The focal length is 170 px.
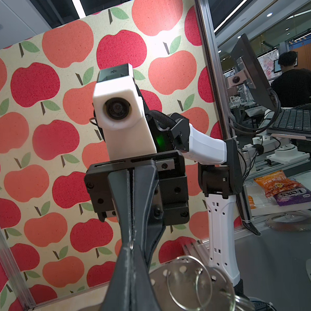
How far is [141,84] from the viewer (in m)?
0.663

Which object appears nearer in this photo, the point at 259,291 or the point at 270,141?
the point at 259,291

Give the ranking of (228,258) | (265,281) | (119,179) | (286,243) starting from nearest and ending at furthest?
1. (119,179)
2. (228,258)
3. (265,281)
4. (286,243)

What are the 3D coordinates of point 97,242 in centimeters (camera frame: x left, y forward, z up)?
(25.6, 73.1, -35.2)

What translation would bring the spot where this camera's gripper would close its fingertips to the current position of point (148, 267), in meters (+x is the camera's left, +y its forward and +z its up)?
(-0.010, 0.025, -0.021)

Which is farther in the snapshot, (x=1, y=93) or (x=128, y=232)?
(x=1, y=93)

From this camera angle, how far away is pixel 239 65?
706 mm

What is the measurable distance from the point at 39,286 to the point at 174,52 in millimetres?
1084

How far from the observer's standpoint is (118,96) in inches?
4.89

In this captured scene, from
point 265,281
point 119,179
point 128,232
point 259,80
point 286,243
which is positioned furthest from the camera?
point 286,243

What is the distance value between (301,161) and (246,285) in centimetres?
93.4

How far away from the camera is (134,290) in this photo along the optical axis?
65 millimetres

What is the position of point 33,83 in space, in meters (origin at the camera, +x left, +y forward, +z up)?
(0.456, 0.583, 0.252)

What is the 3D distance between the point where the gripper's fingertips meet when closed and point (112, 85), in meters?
0.106

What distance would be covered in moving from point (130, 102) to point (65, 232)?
76.2 centimetres

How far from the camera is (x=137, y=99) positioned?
0.131 meters

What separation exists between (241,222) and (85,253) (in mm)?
695

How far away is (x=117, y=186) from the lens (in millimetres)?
147

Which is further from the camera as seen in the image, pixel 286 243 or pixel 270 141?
pixel 270 141

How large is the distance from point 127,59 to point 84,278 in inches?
34.72

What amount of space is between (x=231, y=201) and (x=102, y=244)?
1.834 feet

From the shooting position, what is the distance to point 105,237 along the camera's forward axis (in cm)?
73.5

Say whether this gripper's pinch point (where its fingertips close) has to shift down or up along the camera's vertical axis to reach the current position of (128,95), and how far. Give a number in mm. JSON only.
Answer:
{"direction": "up", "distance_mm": 91}

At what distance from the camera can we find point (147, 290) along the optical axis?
0.065m

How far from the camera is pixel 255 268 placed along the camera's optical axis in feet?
2.106

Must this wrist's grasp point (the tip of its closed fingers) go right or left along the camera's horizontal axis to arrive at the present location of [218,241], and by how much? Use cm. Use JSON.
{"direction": "right", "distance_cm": 16.6}

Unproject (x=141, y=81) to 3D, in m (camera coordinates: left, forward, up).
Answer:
(0.057, 0.662, 0.266)
